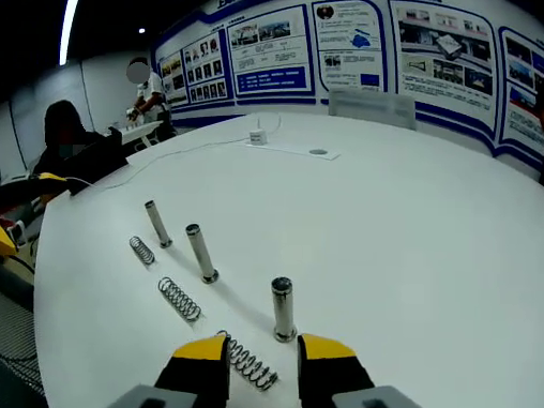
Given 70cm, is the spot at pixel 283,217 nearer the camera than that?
yes
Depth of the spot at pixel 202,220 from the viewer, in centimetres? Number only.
29
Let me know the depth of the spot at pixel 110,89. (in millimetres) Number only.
3209
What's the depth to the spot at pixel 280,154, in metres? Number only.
0.49
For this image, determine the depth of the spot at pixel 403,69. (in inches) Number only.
57
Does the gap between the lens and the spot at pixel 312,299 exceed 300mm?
no
